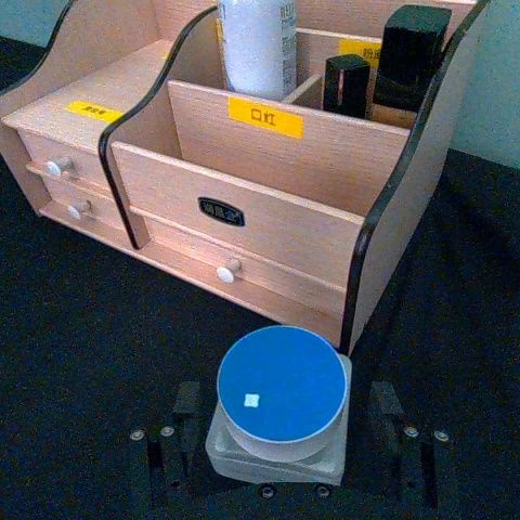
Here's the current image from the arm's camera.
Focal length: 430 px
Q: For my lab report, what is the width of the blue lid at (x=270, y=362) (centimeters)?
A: 5 centimeters
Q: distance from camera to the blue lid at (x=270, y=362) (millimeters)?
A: 168 millimeters
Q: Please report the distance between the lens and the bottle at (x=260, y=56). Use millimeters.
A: 243 millimeters
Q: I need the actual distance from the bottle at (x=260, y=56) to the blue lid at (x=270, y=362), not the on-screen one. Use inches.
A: 7 inches
